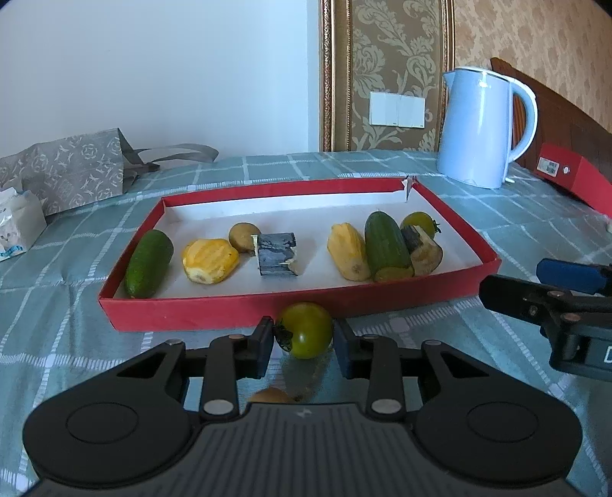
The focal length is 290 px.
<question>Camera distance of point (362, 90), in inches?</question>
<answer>That's 24.2 inches.</answer>
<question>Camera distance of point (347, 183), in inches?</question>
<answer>That's 13.4 inches.</answer>
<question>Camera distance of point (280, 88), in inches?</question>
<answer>That's 25.6 inches.</answer>
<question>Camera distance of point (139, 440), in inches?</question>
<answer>That's 1.7 inches.</answer>
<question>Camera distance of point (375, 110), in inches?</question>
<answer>That's 25.5 inches.</answer>
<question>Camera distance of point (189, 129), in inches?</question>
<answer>That's 25.5 inches.</answer>
